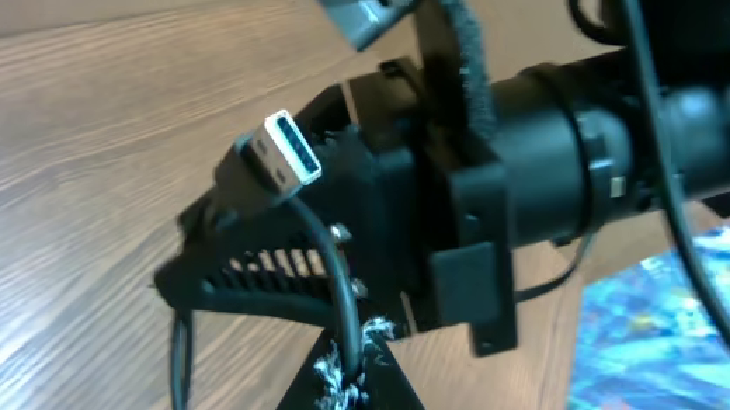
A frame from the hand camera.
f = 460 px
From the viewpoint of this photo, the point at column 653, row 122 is 5.2 in away.
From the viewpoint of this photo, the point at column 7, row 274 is 13.9 in away.
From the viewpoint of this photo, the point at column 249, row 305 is 5.8 in away.
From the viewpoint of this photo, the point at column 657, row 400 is 39.3 in away.
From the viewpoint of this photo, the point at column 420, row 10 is 4.7 in away.
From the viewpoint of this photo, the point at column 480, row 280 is 4.7 in away.
